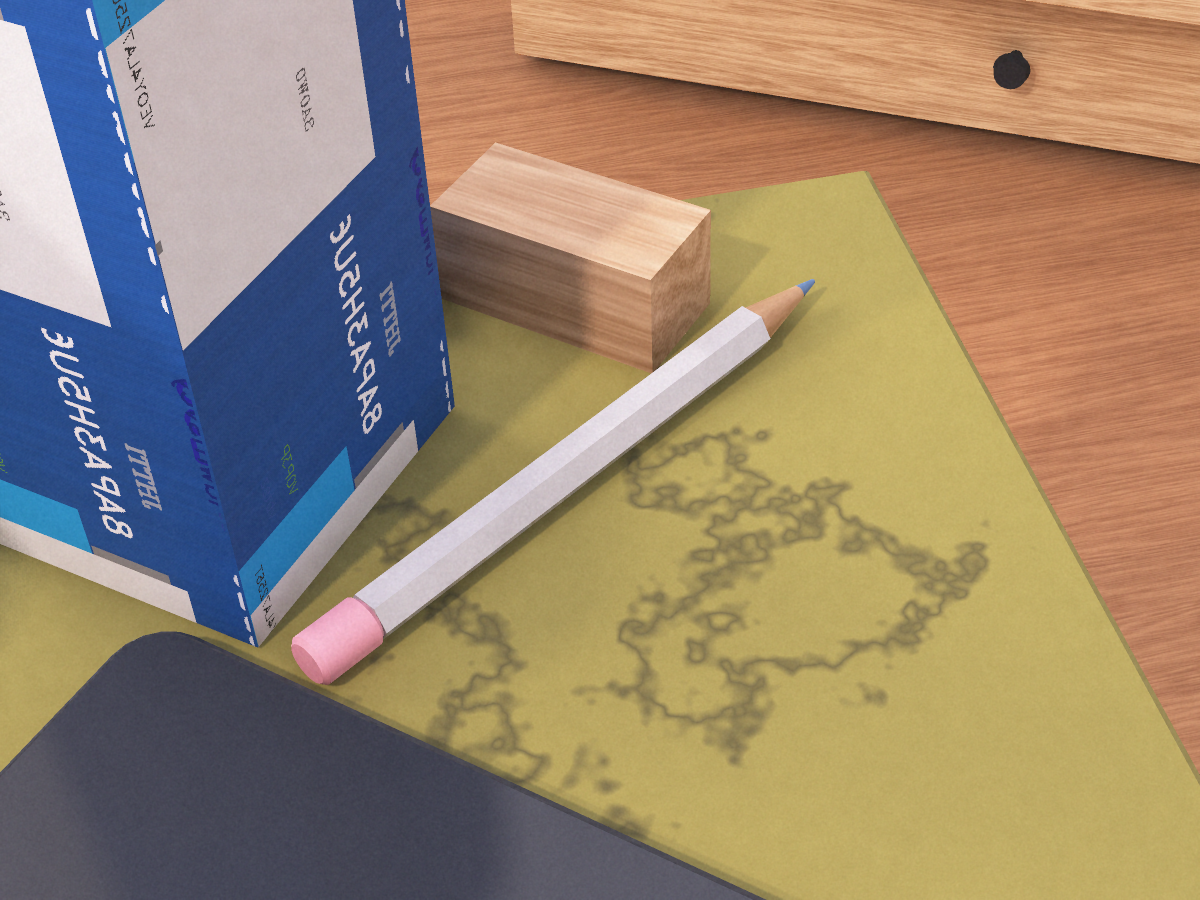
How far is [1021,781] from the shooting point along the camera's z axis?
1.046 feet

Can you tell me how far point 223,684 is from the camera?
330mm

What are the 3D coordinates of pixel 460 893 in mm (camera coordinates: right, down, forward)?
(-22, 71, 298)

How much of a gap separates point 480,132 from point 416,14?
197mm

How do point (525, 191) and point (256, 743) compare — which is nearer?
point (256, 743)

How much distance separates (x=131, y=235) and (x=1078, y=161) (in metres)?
1.273

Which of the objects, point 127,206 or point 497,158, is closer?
point 127,206

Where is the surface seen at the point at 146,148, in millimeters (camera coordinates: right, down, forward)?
(-66, -44, 271)

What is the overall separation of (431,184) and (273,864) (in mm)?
1198

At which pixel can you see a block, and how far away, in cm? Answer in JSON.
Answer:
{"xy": [573, 255], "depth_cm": 38.6}

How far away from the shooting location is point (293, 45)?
0.973ft

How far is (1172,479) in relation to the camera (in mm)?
1205

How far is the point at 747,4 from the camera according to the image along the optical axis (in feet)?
4.781

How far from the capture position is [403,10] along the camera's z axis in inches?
12.76

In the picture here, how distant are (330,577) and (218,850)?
0.068 meters

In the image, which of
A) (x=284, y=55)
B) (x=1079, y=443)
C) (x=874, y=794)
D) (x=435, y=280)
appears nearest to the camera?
(x=284, y=55)

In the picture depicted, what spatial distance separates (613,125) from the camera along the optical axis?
4.970 feet

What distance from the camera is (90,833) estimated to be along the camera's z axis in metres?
0.308
